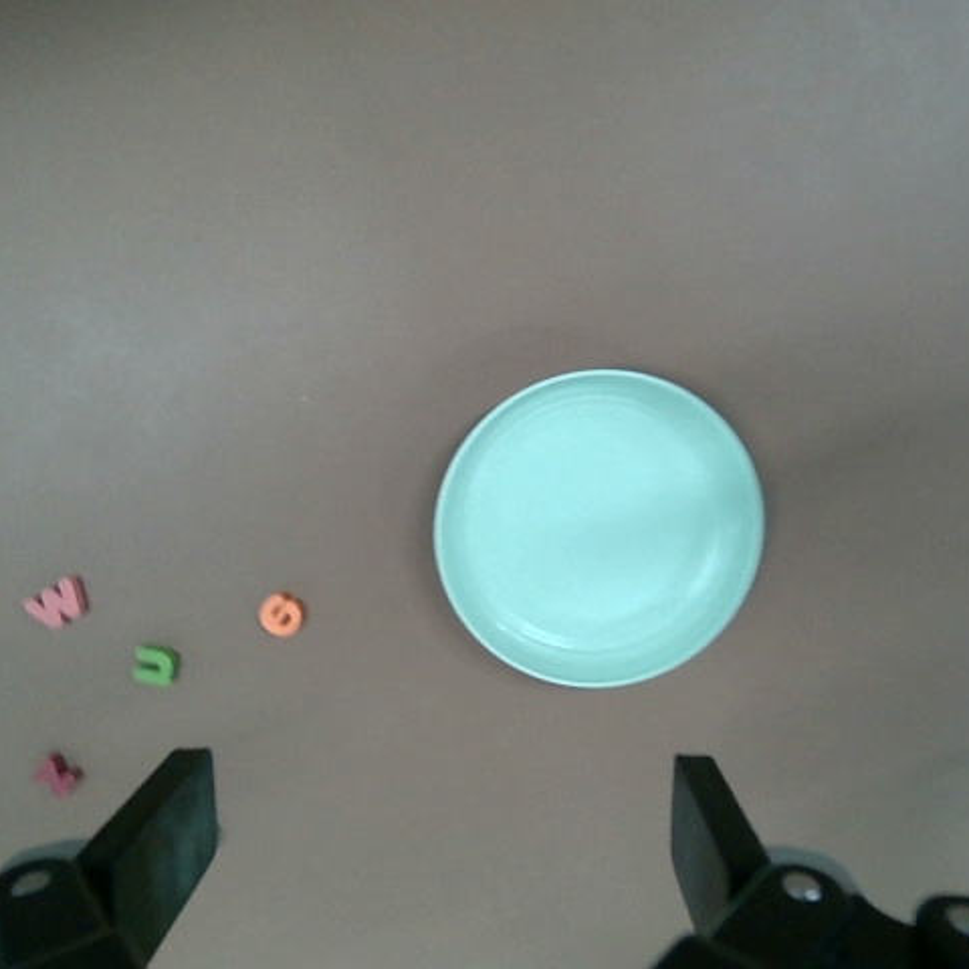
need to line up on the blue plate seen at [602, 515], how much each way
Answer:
Right 7.7 cm, up 0.4 cm.
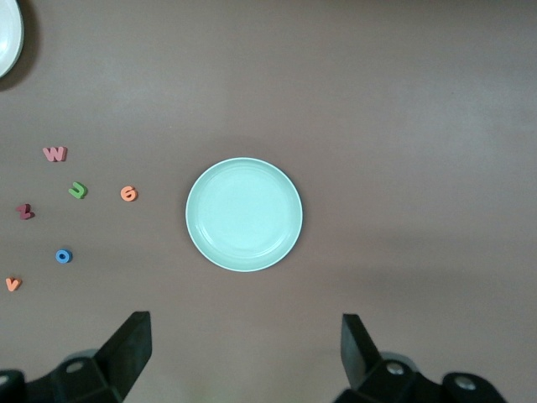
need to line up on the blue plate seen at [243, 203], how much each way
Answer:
Left 3.2 cm, up 1.1 cm.
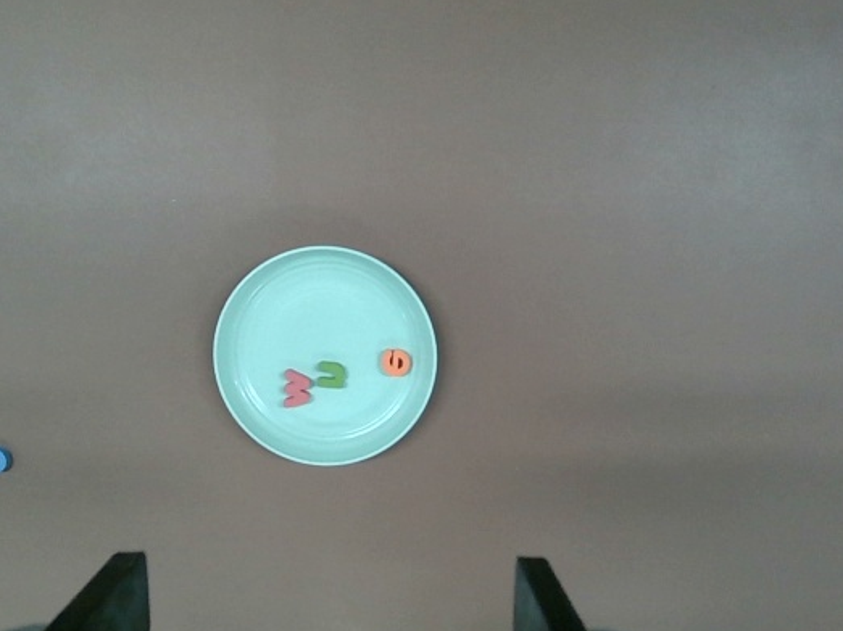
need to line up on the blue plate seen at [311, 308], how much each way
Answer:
Left 4.5 cm, up 4.5 cm.
